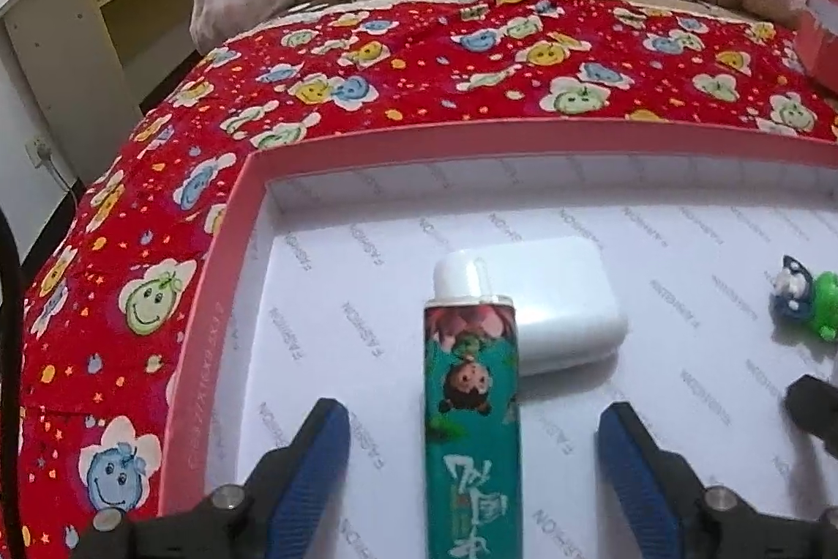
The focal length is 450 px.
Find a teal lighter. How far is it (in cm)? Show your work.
Pixel: (471, 338)
Opposite edges: (425, 458), (519, 456)
Apparent size = √((519 - 425)² + (458 - 456)²) = 94 px
Physical size ≈ 2.2 cm
Distance from the camera = focal length × physical size / apparent size = 450 × 2.2 / 94 = 10.5 cm
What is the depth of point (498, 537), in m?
0.09
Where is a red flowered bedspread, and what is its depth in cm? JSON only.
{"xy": [536, 50], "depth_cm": 26.4}
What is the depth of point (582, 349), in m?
0.12
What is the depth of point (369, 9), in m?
0.36
